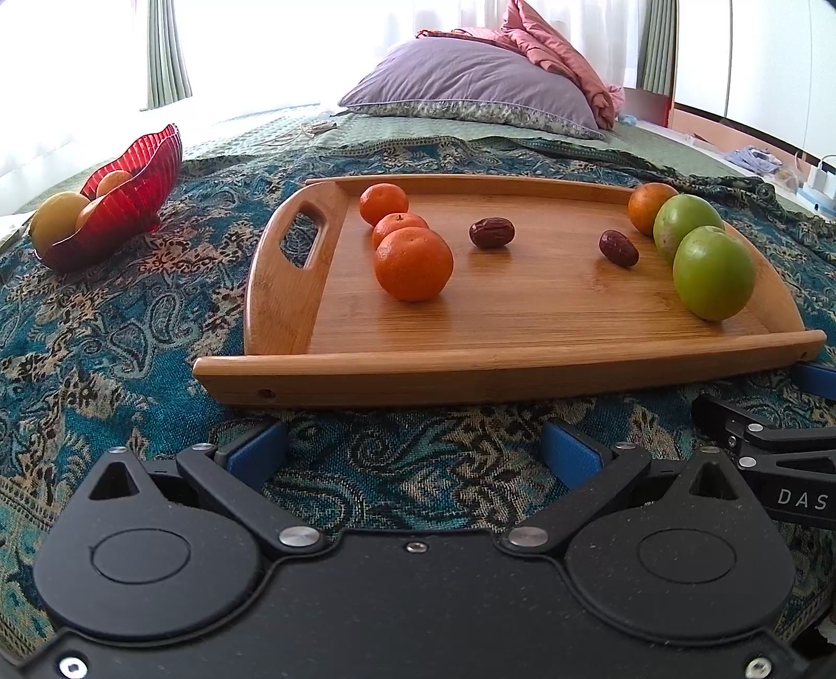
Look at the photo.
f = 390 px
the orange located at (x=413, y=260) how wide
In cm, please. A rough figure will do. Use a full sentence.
For the orange located at (x=413, y=260), the width is 4 centimetres.
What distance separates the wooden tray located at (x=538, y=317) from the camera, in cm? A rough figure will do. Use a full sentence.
The depth of the wooden tray located at (x=538, y=317) is 20 centimetres.
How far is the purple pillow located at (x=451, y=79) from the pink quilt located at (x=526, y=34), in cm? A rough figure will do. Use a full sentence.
The real-world distance between the purple pillow located at (x=451, y=79) and the pink quilt located at (x=526, y=34) is approximately 37 centimetres.
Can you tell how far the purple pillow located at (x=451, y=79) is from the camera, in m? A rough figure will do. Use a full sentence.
From the lens, the purple pillow located at (x=451, y=79) is about 0.83 metres away.
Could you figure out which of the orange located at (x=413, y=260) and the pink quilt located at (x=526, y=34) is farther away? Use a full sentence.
Of the orange located at (x=413, y=260) and the pink quilt located at (x=526, y=34), the camera is farther from the pink quilt.
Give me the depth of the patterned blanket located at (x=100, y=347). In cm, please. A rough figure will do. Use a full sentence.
Measured from the camera, the patterned blanket located at (x=100, y=347) is 19 centimetres away.
